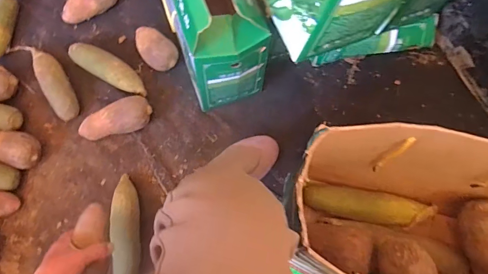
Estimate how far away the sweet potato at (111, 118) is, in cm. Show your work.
Opposite edges: (78, 127), (152, 109)
Real size ≈ 16.6 cm
Size in the image = √((152 − 78)² + (127 − 109)²) = 76 px
Focal length ≈ 370 px
Depth = focal length × real size / size in the image = 370 × 16.6 / 76 = 80.8 cm
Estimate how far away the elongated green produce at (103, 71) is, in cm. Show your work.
Opposite edges: (68, 48), (146, 92)
Real size ≈ 21.0 cm
Size in the image = √((146 − 68)² + (92 − 48)²) = 90 px
Depth = focal length × real size / size in the image = 370 × 21.0 / 90 = 86.3 cm
